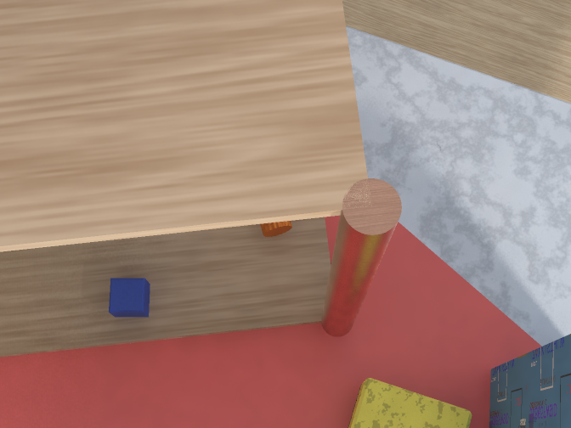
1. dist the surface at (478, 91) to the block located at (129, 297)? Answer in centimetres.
27.4
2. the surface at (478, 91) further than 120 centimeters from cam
No.
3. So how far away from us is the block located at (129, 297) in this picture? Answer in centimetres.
50.4
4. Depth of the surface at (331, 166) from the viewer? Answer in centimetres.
28.9
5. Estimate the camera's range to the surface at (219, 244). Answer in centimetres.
53.4
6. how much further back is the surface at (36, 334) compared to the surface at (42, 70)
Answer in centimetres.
21.9
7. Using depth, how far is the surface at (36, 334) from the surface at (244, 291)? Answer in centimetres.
13.4
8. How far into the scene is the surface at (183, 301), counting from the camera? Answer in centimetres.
52.4
